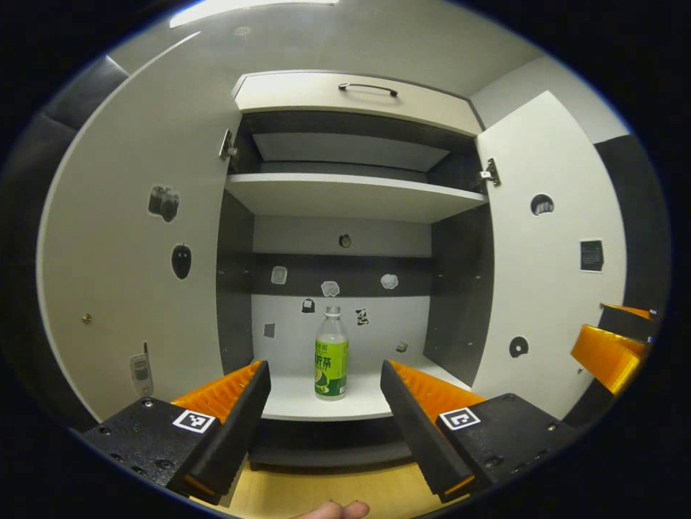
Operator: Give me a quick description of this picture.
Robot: A fisheye view of an open white and dark cabinet with stickers on its doors and back, a green-labelled bottle on a shelf, and black and orange gripper jaws in front.
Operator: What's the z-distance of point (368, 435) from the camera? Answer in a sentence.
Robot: The depth is 41.1 cm.
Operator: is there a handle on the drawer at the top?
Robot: Yes, a dark curved one.
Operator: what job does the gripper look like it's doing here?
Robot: It seems to be either picking up a bottle from a cabinet shelf or placing it there.
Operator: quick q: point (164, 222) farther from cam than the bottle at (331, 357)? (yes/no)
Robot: no
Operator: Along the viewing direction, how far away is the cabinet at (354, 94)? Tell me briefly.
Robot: Approximately 31.7 cm.
